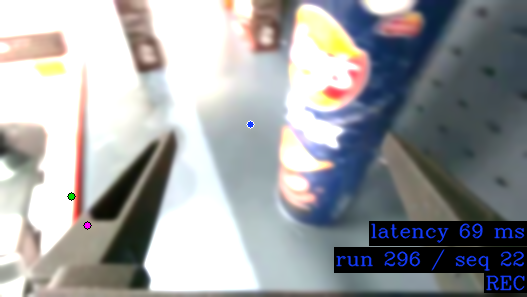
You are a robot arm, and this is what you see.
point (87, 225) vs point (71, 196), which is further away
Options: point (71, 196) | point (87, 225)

point (71, 196)

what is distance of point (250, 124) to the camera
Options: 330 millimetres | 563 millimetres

330 millimetres

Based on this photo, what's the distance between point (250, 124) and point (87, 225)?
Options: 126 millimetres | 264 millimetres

264 millimetres

